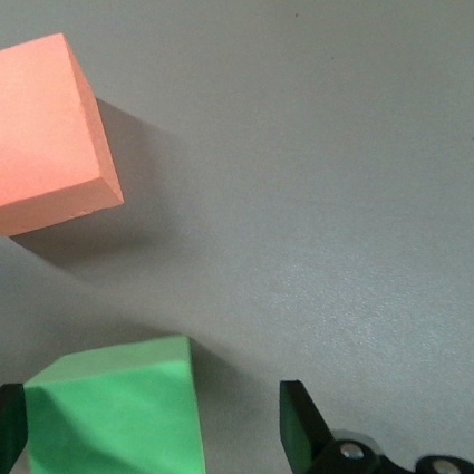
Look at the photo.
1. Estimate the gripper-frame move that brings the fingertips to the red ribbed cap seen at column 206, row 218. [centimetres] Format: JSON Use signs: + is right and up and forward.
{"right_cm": null, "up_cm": null, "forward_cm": null}
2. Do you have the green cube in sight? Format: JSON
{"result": true}
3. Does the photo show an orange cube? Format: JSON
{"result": true}
